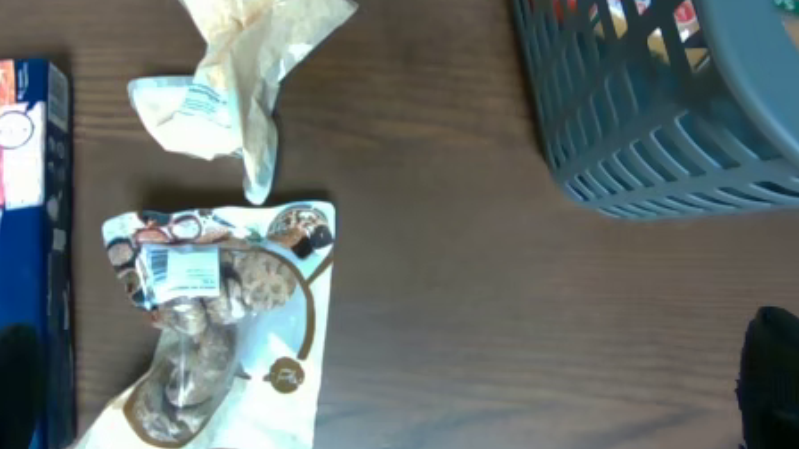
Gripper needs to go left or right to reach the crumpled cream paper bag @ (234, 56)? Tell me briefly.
Left for the crumpled cream paper bag @ (234, 56).
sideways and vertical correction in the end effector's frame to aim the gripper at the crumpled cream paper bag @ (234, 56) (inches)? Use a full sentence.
It's 2.2 in to the left and 1.7 in down in the gripper's frame.
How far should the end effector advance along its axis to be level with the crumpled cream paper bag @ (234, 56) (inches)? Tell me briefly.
12.5 in.
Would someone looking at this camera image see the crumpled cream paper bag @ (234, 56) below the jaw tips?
No.
